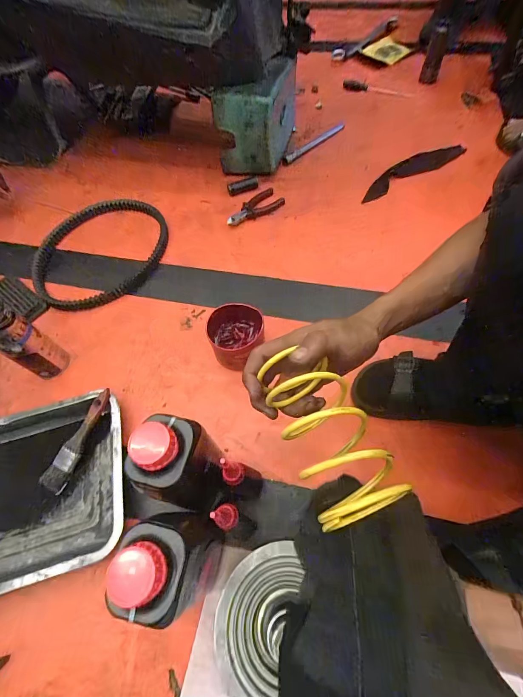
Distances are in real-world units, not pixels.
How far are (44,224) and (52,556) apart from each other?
86.4 centimetres

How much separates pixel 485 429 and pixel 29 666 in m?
0.705

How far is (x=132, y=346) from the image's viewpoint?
656 mm

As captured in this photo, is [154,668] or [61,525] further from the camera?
[61,525]

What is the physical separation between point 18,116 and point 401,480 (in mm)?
1372

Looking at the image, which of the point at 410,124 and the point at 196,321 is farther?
the point at 410,124

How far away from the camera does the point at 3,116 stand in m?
0.973

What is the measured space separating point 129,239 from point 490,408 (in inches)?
32.48

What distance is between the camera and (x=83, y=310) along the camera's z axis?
2.286ft

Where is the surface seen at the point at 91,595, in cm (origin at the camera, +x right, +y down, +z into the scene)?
(-23.4, 34.1, 44.6)

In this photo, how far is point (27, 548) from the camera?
0.476 metres

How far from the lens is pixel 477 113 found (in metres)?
1.101

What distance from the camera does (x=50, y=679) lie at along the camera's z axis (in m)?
0.413

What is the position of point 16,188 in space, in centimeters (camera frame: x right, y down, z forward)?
(-65.4, -42.8, 86.3)

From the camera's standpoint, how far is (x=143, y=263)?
2.487 ft

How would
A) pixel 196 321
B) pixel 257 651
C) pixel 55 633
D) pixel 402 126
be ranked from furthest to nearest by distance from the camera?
pixel 402 126 → pixel 196 321 → pixel 55 633 → pixel 257 651

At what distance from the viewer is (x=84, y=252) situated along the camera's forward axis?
789 mm

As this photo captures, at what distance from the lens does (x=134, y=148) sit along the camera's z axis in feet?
3.193

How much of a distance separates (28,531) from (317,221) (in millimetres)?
856

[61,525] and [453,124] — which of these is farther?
[453,124]

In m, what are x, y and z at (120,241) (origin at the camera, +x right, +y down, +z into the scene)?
(-0.347, -0.265, 0.799)

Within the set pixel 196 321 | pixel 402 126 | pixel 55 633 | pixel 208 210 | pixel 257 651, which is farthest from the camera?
pixel 402 126

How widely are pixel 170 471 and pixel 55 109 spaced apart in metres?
1.095
